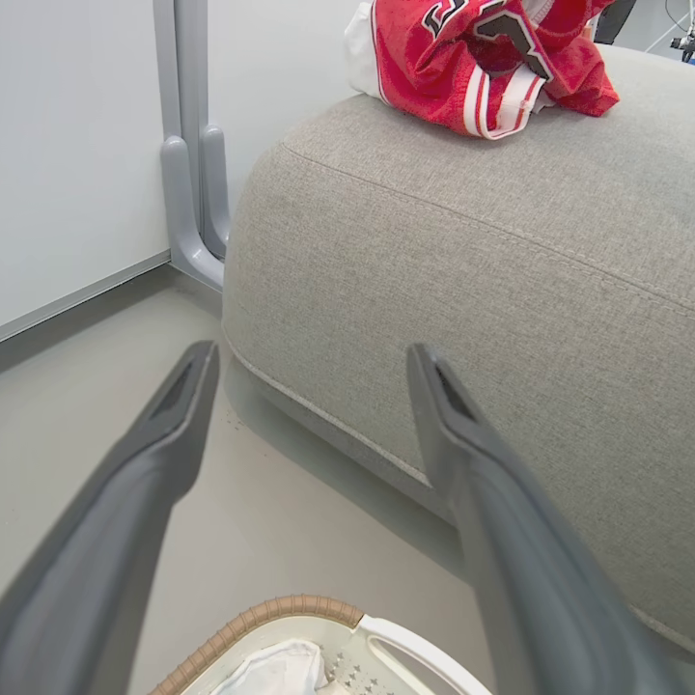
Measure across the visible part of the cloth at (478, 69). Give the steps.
Real size ≈ 21.7 cm
Endpoints: (348, 69), (604, 69)
Size in the image = 604 - 348 = 256 px
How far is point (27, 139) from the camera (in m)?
0.465
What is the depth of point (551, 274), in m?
0.283
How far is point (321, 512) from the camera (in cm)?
48.8
